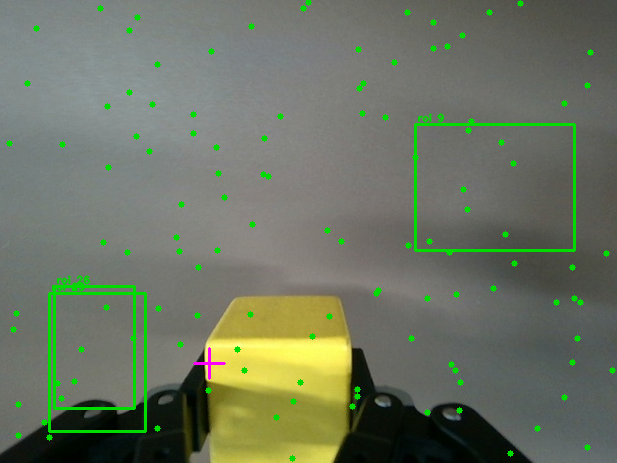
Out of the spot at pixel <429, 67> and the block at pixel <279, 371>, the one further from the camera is the spot at pixel <429, 67>.
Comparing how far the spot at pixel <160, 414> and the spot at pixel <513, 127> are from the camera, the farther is the spot at pixel <513, 127>.
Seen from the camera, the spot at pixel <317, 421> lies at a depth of 13cm.
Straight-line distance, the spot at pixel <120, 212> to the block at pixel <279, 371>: 15cm.
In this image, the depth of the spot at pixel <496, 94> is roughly 21cm.
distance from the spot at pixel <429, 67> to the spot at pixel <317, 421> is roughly 19cm
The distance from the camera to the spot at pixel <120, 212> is 23cm.
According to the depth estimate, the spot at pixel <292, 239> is 23cm from the camera.
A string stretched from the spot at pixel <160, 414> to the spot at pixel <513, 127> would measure 22cm.
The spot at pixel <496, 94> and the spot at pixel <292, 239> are 14cm apart.
